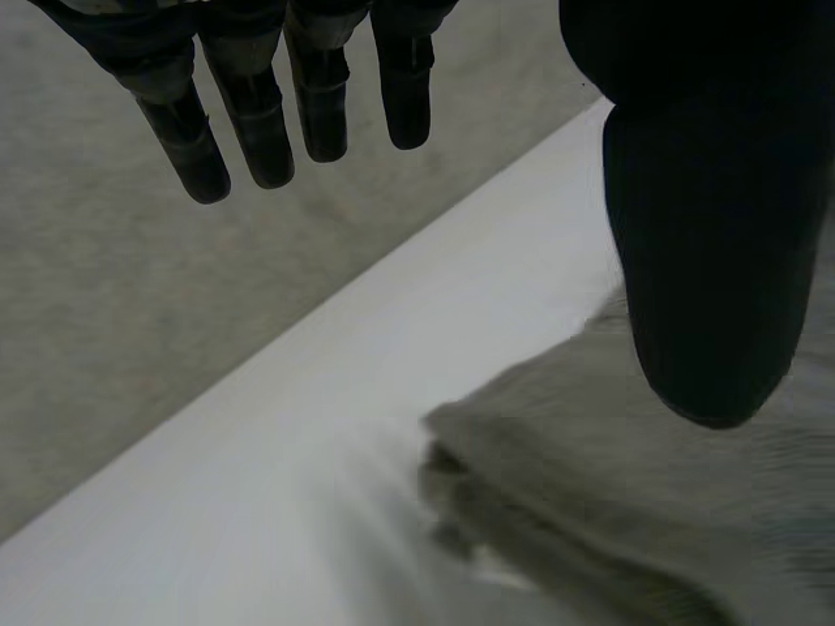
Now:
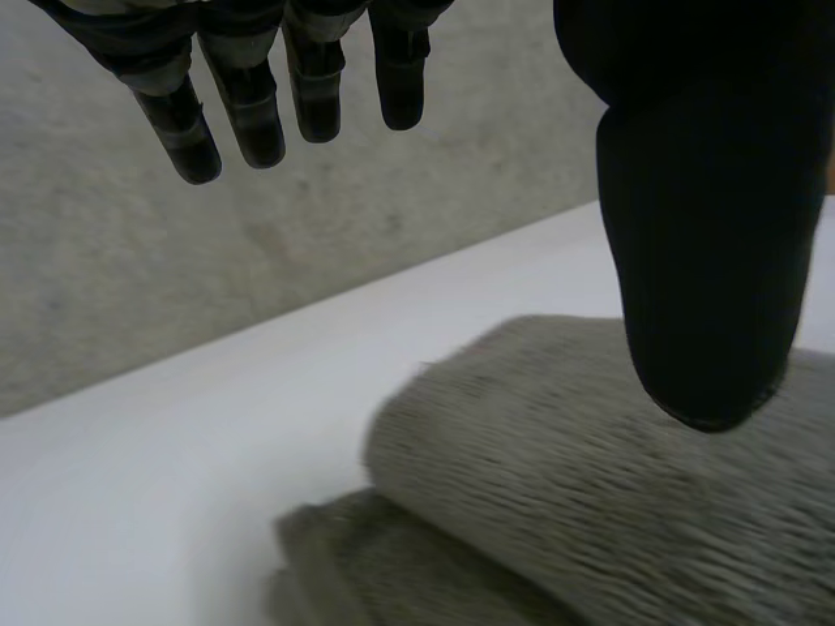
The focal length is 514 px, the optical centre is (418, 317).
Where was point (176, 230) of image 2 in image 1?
[244, 224]
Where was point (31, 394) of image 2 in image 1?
[170, 402]
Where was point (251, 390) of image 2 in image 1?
[362, 347]
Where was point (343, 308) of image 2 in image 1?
[413, 255]
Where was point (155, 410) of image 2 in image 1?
[284, 385]
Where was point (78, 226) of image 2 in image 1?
[162, 244]
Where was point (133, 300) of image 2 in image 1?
[227, 299]
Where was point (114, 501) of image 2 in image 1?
[289, 462]
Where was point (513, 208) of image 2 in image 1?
[543, 115]
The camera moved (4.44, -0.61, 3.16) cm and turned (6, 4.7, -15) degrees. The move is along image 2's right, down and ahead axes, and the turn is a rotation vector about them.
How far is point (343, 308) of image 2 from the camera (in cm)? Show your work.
Same point in image 1: (413, 255)
Lens distortion: small
Corrected for the turn = (413, 255) rotated by (-6, -4.7, 15) degrees = (381, 304)
Shift in x = 381 - 343 = 38 px
Pixels from centre = 381 - 418 = -37 px
Depth = (focal length × move right - pixels from centre × move ahead) / shift = (514 × 4.44 - (-37) × 3.16) / 38 = (2282.16 - (-116.92)) / 38 = 2399.08 / 38 = 63.1 cm
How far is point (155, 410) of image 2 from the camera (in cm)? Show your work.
Same point in image 1: (284, 385)
Lens distortion: small
Corrected for the turn = (284, 385) rotated by (-6, -4.7, 15) degrees = (215, 398)
Shift in x = 215 - 155 = 60 px
Pixels from centre = 215 - 418 = -203 px
Depth = (focal length × move right - pixels from centre × move ahead) / shift = (514 × 4.44 - (-203) × 3.16) / 60 = (2282.16 - (-641.48)) / 60 = 2923.64 / 60 = 48.7 cm
